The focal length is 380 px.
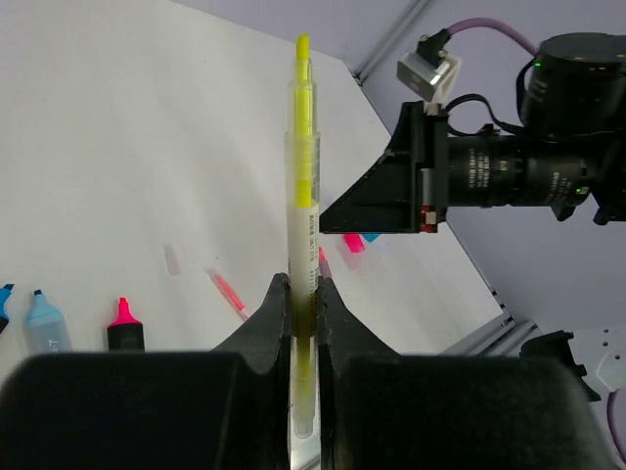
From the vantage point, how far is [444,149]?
27.7 cm

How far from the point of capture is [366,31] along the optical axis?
2.990 feet

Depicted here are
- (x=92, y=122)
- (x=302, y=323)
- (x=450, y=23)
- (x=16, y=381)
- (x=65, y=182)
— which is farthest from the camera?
(x=450, y=23)

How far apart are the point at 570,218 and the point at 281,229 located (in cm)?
58.6

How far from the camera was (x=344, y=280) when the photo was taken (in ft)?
1.719

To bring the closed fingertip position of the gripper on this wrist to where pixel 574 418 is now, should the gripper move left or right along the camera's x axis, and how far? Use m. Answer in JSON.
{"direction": "right", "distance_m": 0.023}

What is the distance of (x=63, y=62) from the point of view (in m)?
0.443

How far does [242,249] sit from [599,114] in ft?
1.149

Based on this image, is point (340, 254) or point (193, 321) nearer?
point (193, 321)

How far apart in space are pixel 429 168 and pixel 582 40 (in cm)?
12.0

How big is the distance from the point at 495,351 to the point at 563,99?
531 millimetres

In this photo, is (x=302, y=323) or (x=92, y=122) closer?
(x=302, y=323)

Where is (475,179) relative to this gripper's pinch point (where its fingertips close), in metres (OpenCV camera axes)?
(0.122, -0.063, 0.133)

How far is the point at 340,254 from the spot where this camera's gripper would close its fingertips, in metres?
0.402

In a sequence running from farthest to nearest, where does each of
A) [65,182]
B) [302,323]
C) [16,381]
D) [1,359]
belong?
1. [65,182]
2. [1,359]
3. [302,323]
4. [16,381]

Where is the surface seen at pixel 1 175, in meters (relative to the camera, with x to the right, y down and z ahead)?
(-0.277, -0.056, 0.334)

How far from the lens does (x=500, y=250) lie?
83.0 cm

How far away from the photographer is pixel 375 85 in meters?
1.010

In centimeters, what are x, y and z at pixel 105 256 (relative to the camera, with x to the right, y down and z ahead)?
(-19.3, 1.6, 34.9)

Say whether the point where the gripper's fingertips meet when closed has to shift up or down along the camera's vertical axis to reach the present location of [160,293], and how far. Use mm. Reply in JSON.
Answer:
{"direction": "down", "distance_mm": 33}

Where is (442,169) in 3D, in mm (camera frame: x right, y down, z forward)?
(93, -50, 277)

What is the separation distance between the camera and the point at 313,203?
114 millimetres

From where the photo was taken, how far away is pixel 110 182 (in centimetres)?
39.3

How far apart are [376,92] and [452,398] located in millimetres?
1068

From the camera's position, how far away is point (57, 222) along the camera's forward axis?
0.340 metres

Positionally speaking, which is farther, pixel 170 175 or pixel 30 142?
pixel 170 175

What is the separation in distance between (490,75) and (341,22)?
1.139 feet
